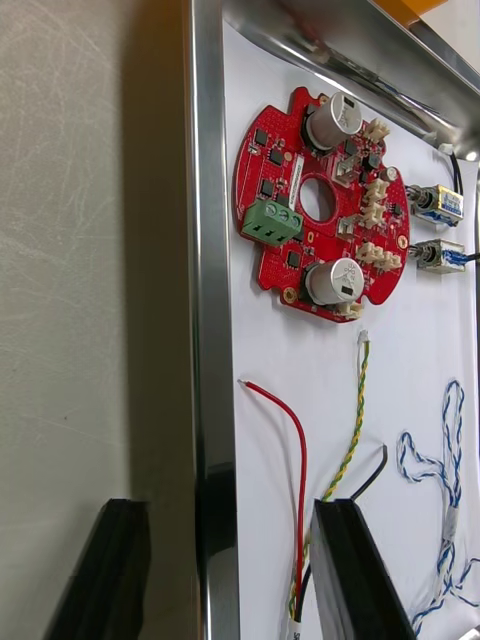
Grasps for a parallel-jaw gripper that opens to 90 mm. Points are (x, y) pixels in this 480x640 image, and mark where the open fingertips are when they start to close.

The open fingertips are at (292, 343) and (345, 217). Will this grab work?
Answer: Yes

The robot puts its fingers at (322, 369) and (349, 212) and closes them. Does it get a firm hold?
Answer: Yes

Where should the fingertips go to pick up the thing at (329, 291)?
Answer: [[319, 335], [344, 239]]

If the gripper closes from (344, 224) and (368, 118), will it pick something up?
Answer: No

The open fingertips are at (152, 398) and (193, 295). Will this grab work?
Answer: No

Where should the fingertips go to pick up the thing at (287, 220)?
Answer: [[249, 267], [283, 186]]

